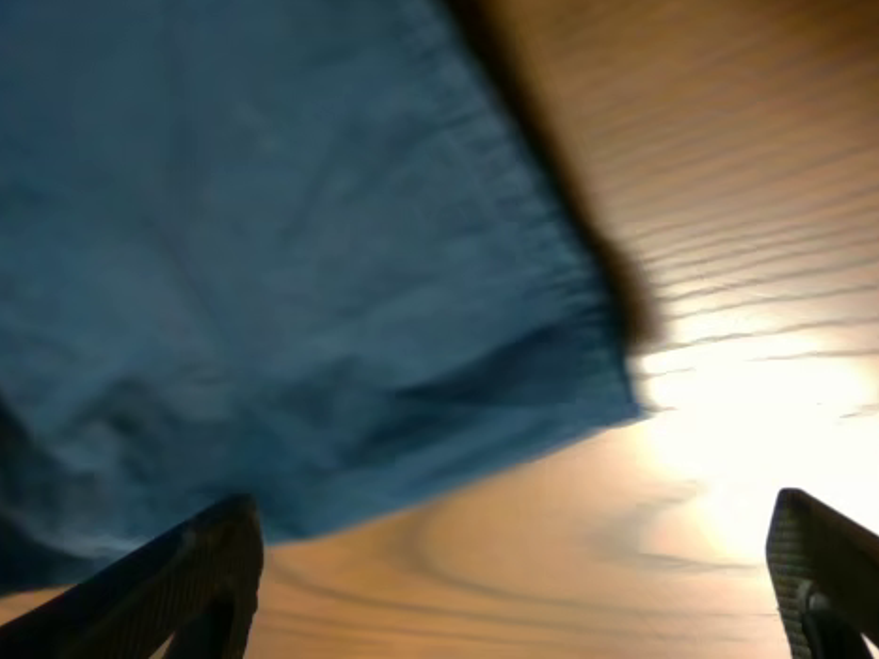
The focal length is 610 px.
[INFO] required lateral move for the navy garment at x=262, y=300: left
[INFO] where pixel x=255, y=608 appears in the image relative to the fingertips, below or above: below
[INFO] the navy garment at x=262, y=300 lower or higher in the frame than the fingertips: higher
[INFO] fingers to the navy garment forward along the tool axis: 14.8 centimeters
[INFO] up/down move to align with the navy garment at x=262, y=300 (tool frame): down: 2.2 centimeters
